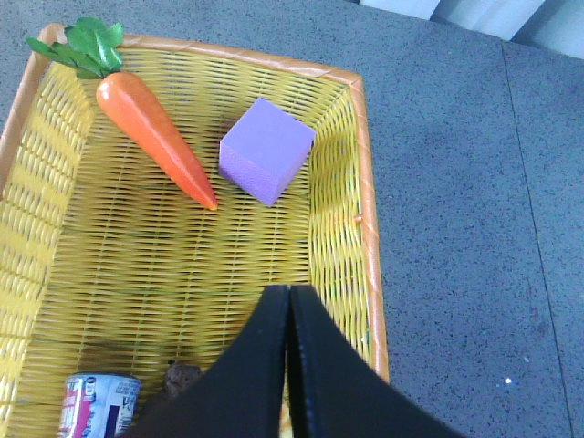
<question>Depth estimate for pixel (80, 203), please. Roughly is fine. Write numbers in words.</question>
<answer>Three hundred eighty-one millimetres.</answer>
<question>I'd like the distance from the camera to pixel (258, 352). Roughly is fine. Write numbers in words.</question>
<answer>Eighty millimetres.</answer>
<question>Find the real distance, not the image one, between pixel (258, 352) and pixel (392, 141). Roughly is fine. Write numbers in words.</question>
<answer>Four hundred forty millimetres.</answer>
